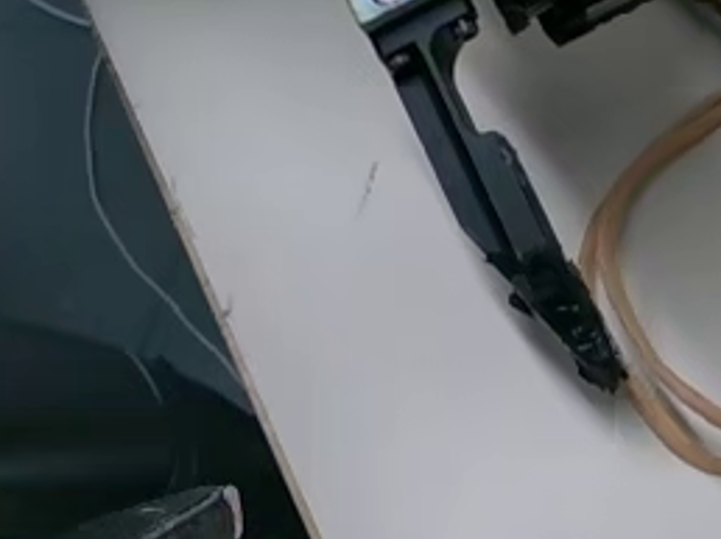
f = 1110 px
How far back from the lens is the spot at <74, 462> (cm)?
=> 41.3 cm
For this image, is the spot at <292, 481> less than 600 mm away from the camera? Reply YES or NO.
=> YES
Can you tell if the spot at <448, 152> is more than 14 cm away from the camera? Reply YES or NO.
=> YES
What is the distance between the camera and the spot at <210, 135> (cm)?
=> 27.6 cm
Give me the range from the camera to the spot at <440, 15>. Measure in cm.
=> 20.8 cm
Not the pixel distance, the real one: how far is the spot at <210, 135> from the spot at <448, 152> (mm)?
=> 86 mm
